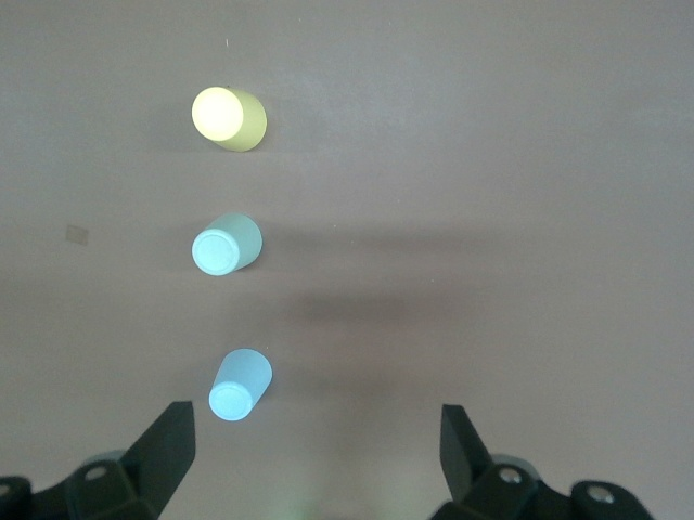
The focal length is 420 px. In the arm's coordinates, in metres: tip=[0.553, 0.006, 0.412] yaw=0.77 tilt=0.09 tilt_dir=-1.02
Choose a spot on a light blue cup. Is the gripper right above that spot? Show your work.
Light blue cup: at (241, 386)
Spot straight below the gripper: (344, 243)
Gap right in the picture ≈ -0.132 m
Gap up in the picture ≈ -0.168 m
Picture right, in the arm's axes = (cos(yaw), sin(yaw)) = (cos(0.77), sin(0.77)) = (0.718, 0.696)
Picture up, in the arm's axes = (-sin(yaw), cos(yaw)) = (-0.696, 0.718)
Move = gap right * picture right + gap up * picture up = -0.132 * (0.718, 0.696) + (-0.168) * (-0.696, 0.718) = (0.022, -0.212) m
Goal = tip + move = (0.553, 0.006) + (0.022, -0.212) = (0.575, -0.206) m
Distance to move = sqrt(0.022^2 + (-0.212)^2) = 0.213 m
Lined up (within 0.02 m)? 0.213 >= 0.02, so no
